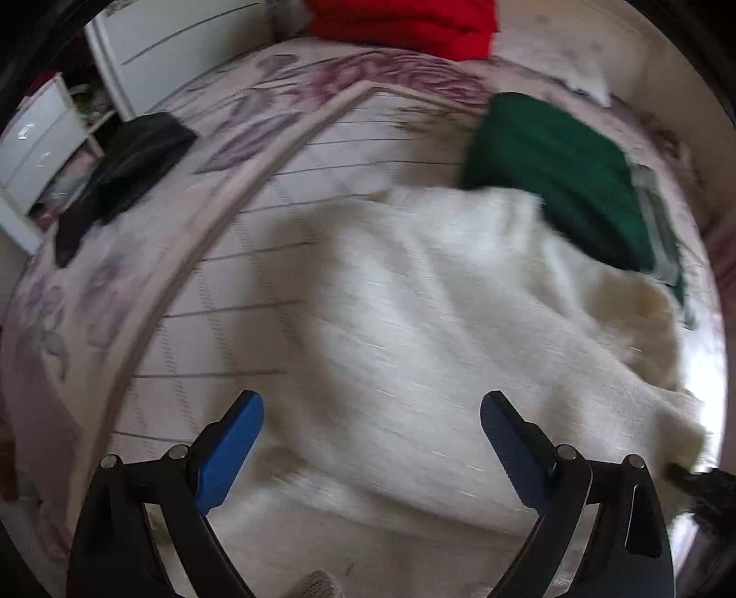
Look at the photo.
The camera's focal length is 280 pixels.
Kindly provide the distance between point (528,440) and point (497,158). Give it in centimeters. 25.4 cm
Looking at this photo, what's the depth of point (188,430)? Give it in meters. 0.181 m
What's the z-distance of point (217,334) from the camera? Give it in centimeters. 21.6 cm
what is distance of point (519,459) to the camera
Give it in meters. 0.073 m
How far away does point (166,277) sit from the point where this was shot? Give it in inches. 9.4 in
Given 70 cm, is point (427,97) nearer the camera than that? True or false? true
